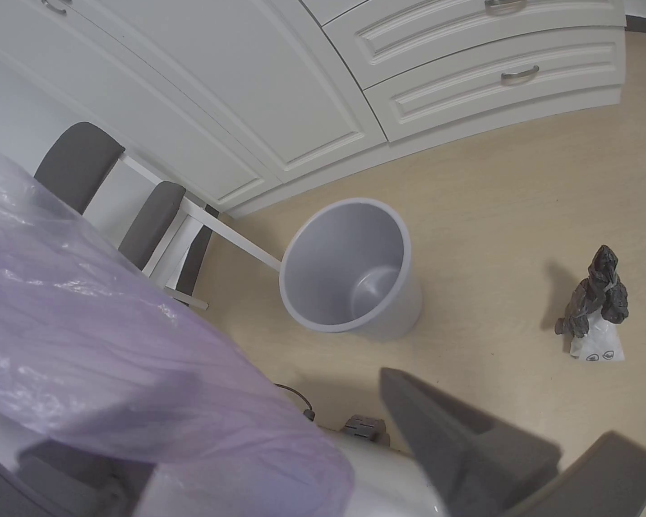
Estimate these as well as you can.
point-to-point distance the surface at (393, 175)–the surface at (221, 202) (inches)	28.3
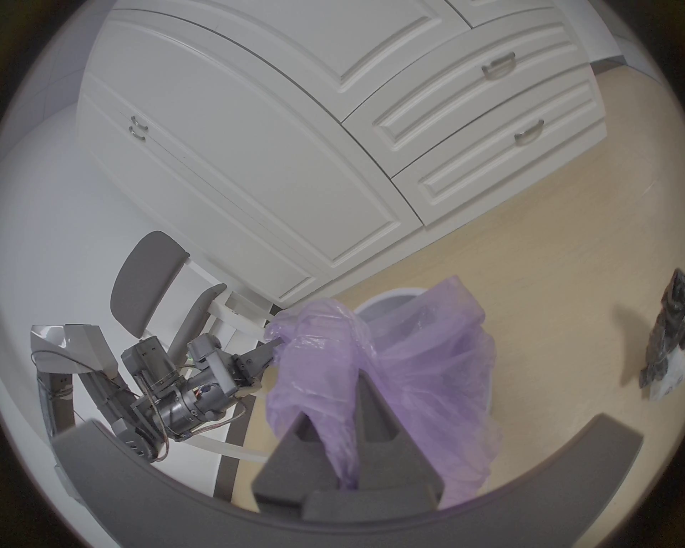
point-to-point distance the surface at (490, 193)–the surface at (392, 217) (inches)	11.8
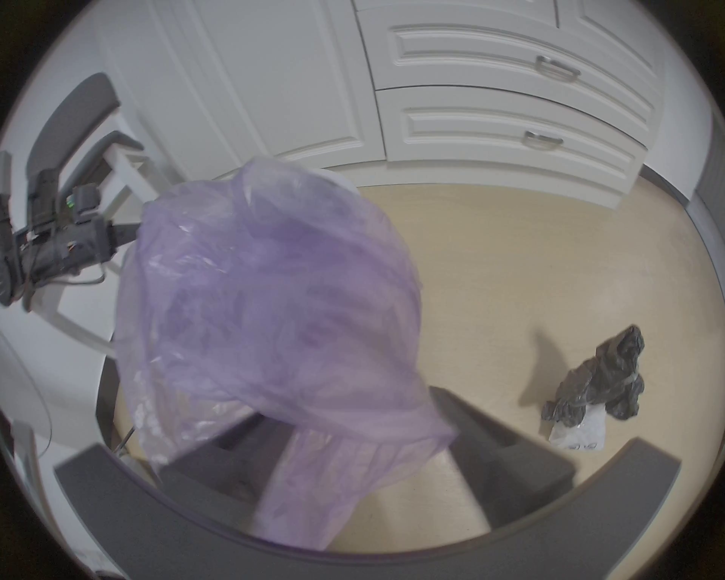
point-to-point distance the surface at (445, 227)–the surface at (293, 133) (inches)	18.1
